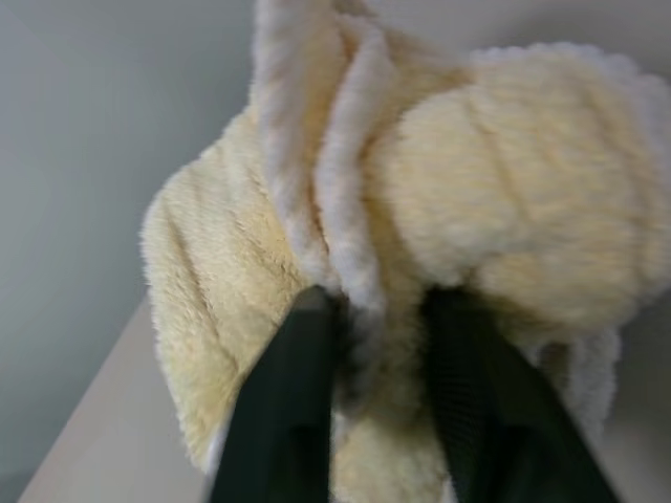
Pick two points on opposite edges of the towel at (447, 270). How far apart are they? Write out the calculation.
True span ≈ 13.2 cm
Endpoints: (148, 211), (640, 309)
Span in the image = √((640 - 148)² + (309 - 211)²) = 502 px
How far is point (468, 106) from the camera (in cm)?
7.3
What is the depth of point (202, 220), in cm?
11.9
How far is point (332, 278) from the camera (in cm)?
7.9
